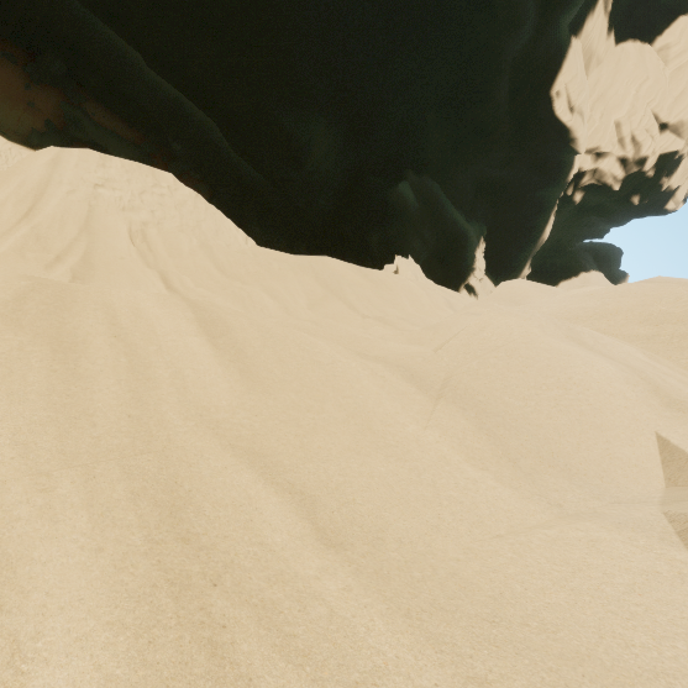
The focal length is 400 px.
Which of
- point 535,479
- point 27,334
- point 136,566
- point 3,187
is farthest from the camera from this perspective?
point 3,187

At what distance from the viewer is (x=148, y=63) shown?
20702mm

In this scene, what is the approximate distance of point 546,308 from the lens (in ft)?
19.6

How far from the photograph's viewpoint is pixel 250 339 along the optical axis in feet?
11.8

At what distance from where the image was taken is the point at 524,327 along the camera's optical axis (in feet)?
13.2

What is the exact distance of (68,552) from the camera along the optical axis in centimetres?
139

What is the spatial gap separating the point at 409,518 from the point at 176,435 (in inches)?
56.5

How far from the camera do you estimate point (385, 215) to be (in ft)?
106

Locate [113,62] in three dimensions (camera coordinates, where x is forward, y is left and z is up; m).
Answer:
(22.81, 13.16, 16.02)

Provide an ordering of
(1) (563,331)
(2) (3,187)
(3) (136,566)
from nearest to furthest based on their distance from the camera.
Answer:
(3) (136,566) < (1) (563,331) < (2) (3,187)

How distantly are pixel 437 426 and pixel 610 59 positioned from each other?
58.6m

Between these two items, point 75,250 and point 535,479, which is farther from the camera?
point 75,250

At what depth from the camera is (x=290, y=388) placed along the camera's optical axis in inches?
119

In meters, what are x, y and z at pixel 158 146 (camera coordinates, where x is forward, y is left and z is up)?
(26.10, 12.13, 12.91)

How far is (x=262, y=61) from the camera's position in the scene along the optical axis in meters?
23.3

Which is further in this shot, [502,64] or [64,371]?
[502,64]

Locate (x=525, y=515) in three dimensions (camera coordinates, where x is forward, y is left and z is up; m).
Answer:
(2.14, -0.99, -0.94)

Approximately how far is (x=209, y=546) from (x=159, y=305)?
9.31 ft

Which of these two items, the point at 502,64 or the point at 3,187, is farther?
the point at 502,64

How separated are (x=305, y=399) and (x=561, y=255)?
229ft

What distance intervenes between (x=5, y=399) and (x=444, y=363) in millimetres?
3318

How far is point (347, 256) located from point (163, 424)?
3616 cm

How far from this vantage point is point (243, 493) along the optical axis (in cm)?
191
